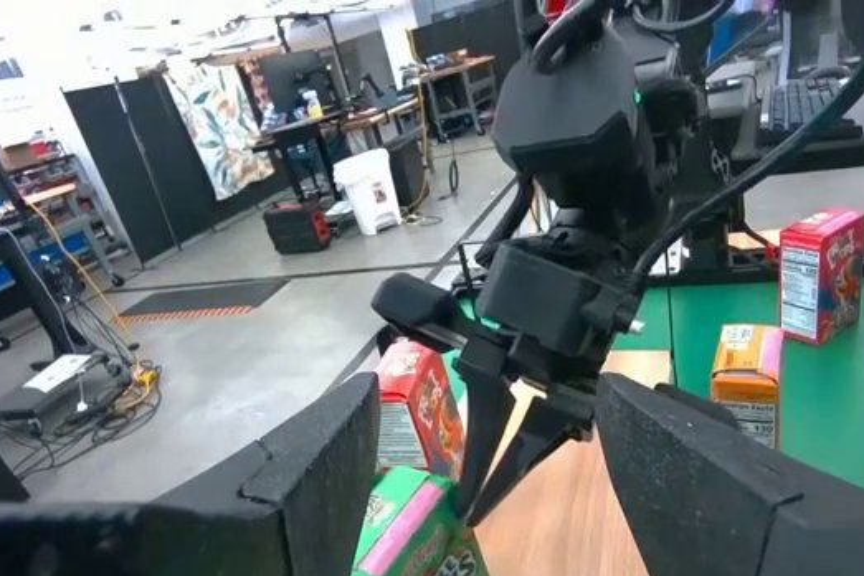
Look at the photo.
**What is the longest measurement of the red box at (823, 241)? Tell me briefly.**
Looks like 0.134 m.

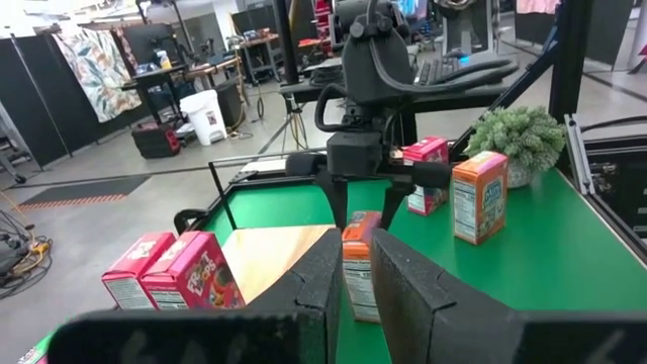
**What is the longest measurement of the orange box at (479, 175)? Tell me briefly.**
Looks like 0.135 m.

